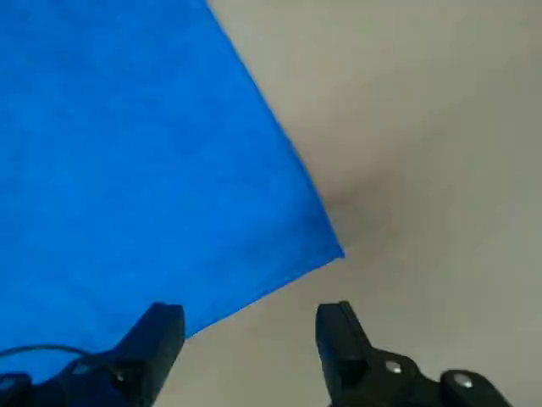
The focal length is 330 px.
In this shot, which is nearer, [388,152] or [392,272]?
[388,152]

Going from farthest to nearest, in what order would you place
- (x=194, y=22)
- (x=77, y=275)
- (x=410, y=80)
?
(x=77, y=275)
(x=410, y=80)
(x=194, y=22)

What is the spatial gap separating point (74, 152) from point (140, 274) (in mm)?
124

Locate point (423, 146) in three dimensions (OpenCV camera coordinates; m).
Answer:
(0.134, -0.055, 0.293)

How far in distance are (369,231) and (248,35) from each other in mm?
203

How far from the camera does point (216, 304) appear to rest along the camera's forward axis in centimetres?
32.7

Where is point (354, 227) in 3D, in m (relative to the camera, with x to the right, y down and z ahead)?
(0.077, 0.020, 0.312)

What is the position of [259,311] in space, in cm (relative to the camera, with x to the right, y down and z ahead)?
(-1.4, 10.6, 33.3)

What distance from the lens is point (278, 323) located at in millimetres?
338

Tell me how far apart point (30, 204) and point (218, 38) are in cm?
21.9

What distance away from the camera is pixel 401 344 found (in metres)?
0.354

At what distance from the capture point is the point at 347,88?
27.6 centimetres

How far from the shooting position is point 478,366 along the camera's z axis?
1.207ft

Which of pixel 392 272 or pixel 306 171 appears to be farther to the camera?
pixel 392 272

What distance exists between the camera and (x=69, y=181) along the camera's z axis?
0.933ft

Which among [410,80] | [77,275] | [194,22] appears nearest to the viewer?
[194,22]

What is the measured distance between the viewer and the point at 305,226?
30.9 cm

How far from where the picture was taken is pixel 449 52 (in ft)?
0.890

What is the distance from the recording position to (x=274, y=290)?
32.7 centimetres

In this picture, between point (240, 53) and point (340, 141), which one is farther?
point (340, 141)

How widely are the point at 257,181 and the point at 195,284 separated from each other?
11.9cm

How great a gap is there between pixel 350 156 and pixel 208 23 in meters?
0.159

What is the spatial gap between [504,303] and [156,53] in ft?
1.367
